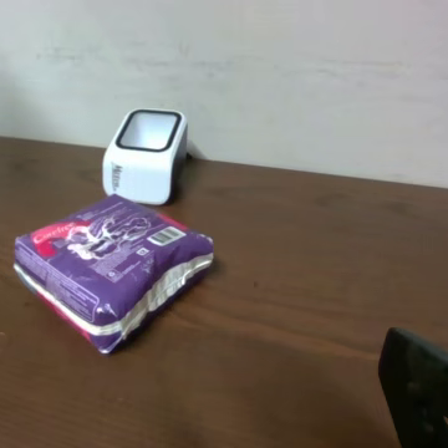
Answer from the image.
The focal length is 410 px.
The purple package at (106,263): how wide in inches? Answer in JSON.
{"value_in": 4.7}
Which one's nearer, the white scanner at (144,154) or the barcode at (169,234)? Answer in JSON.
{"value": "barcode"}
What's the depth of the purple package at (106,263) in this frame in inches? Answer in JSON.
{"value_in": 12.1}
